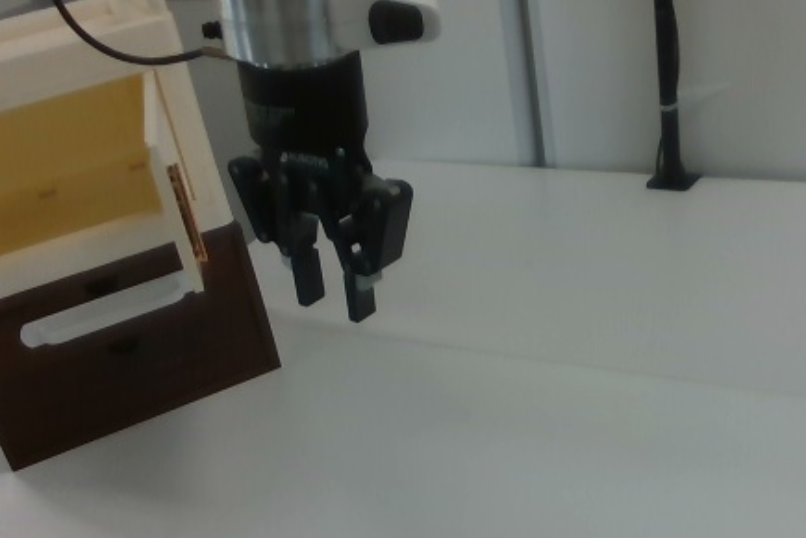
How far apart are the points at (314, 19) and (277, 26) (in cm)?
2.2
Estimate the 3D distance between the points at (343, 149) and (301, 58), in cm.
6.4
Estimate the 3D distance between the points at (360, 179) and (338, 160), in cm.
1.8
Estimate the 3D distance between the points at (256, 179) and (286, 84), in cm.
10.6
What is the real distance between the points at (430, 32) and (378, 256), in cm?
14.2
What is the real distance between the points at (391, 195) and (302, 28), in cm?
11.2
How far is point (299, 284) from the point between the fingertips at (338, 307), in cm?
3.1
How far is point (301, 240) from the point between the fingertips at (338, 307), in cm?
5.2
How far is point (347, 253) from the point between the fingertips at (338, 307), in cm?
6.1
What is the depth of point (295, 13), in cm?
64.3
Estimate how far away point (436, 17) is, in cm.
67.3
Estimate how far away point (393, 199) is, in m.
0.707
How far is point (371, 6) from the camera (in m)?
0.659
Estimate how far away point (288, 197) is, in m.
0.739
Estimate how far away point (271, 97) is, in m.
0.677
